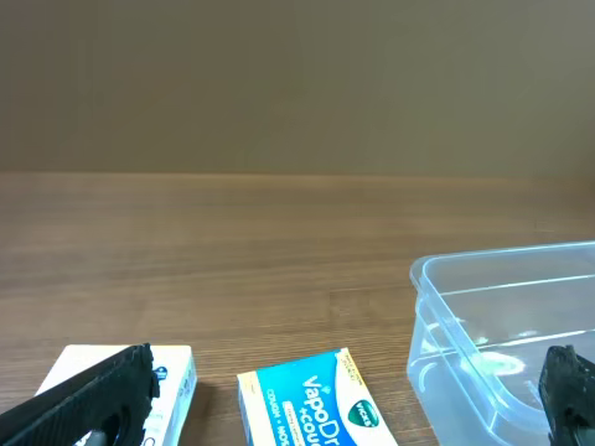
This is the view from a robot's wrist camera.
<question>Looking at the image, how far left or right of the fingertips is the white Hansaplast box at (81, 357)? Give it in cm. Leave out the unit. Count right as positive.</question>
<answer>-17.1</answer>
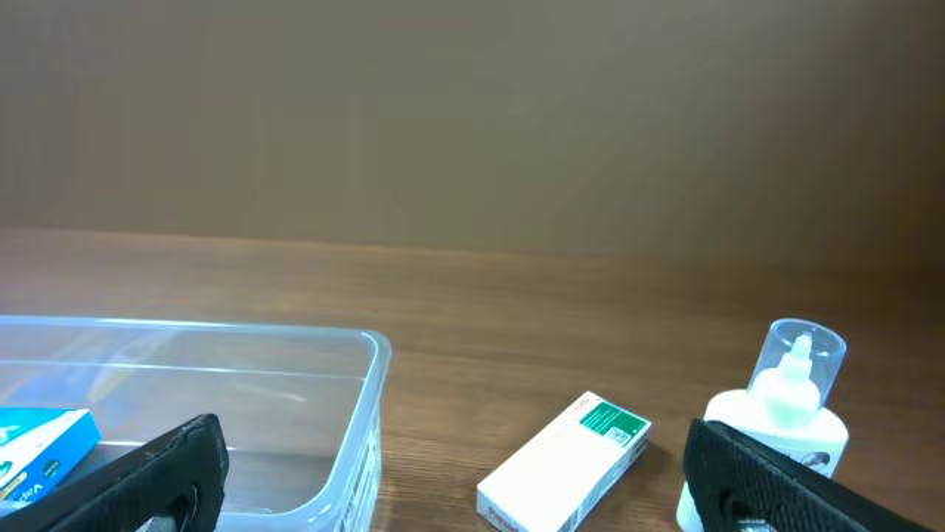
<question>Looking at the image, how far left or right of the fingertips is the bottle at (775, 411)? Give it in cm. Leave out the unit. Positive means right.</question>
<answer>14.4</answer>
